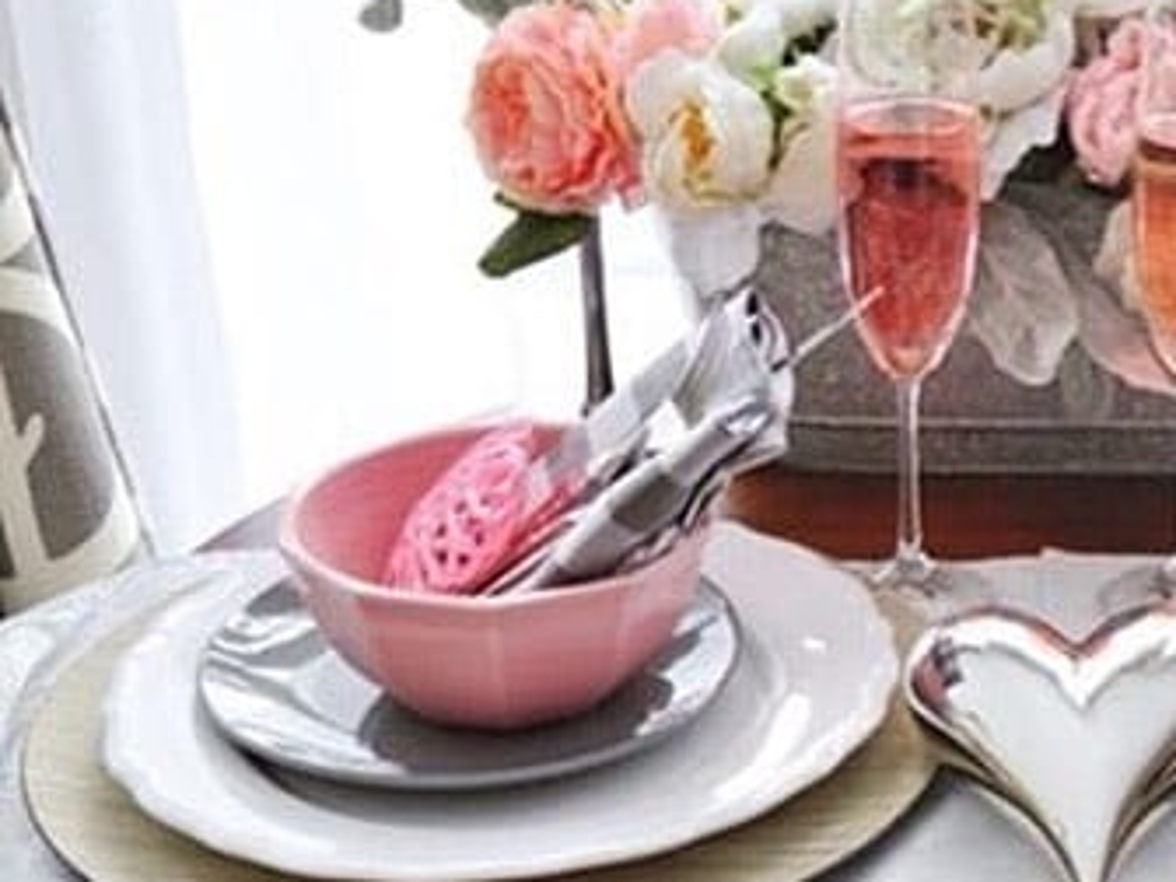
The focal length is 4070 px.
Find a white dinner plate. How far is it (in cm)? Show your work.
Position in the image: (544, 824)
Edges: (131, 796), (887, 698)
Size in pixels = sqrt((887 - 131)**2 + (796 - 698)**2) = 762 px
Real size ~ 29.8 cm
Depth = focal length * real size / size in pixels = 4070 * 29.8 / 762 = 159.2 cm
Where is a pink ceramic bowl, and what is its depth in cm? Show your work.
Position in the image: (470, 628)
Edges: (281, 537), (642, 666)
Size in pixels = sqrt((642 - 281)**2 + (666 - 537)**2) = 383 px
Real size ~ 15.0 cm
Depth = focal length * real size / size in pixels = 4070 * 15.0 / 383 = 159.4 cm
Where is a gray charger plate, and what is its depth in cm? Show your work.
Position in the image: (407, 747)
Edges: (204, 705), (701, 705)
Size in pixels = 701 - 204 = 497 px
Real size ~ 19.8 cm
Depth = focal length * real size / size in pixels = 4070 * 19.8 / 497 = 162.1 cm
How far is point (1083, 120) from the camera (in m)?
1.79
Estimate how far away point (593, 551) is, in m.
1.60
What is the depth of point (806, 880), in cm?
155.4
